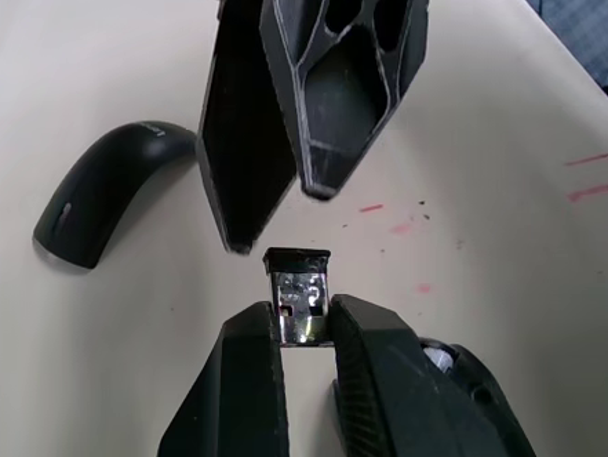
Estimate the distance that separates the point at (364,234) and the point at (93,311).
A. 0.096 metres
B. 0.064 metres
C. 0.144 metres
C
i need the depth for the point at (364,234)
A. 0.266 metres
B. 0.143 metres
A
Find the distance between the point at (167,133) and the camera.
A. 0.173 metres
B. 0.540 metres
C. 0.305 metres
C
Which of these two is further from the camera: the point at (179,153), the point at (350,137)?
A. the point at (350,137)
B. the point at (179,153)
B
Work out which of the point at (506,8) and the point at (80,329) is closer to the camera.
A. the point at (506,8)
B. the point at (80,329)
B
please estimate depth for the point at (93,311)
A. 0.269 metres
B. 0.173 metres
A
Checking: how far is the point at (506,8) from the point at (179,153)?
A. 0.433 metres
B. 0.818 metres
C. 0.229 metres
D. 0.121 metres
C
